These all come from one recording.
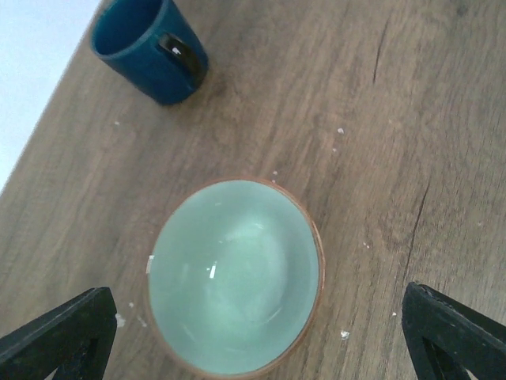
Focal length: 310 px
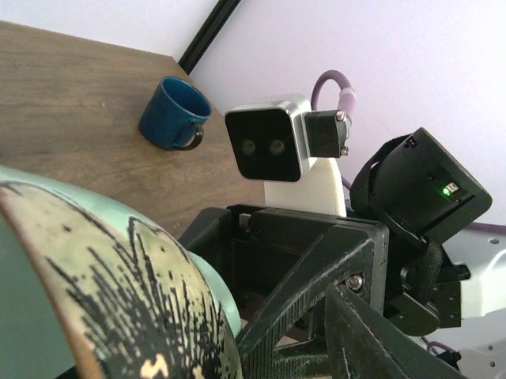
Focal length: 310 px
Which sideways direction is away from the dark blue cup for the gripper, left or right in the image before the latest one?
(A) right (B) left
A
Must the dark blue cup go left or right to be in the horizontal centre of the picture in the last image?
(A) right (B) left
A
